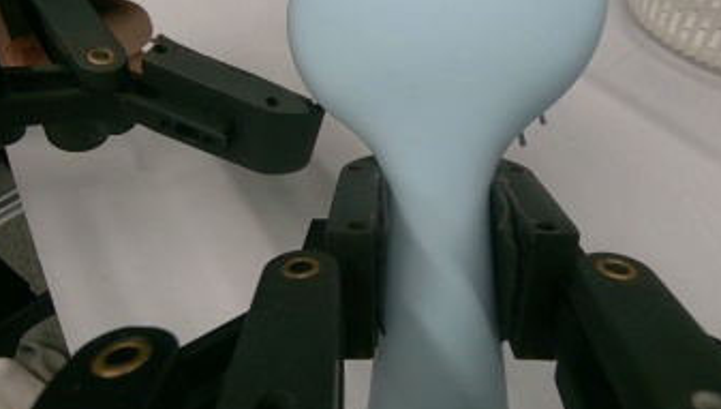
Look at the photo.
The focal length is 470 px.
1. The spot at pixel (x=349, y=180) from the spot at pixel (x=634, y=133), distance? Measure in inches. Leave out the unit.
6.7
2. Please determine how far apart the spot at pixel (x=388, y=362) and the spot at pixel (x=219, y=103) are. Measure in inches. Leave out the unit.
2.5
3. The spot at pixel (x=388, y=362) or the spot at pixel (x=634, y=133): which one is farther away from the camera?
spot at pixel (x=634, y=133)
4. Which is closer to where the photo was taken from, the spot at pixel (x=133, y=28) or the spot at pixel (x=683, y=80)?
spot at pixel (x=133, y=28)
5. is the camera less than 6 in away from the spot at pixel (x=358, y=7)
Yes.
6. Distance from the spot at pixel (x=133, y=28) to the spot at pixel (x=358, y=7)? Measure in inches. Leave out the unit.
3.2
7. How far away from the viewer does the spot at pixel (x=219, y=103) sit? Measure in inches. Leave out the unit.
4.0
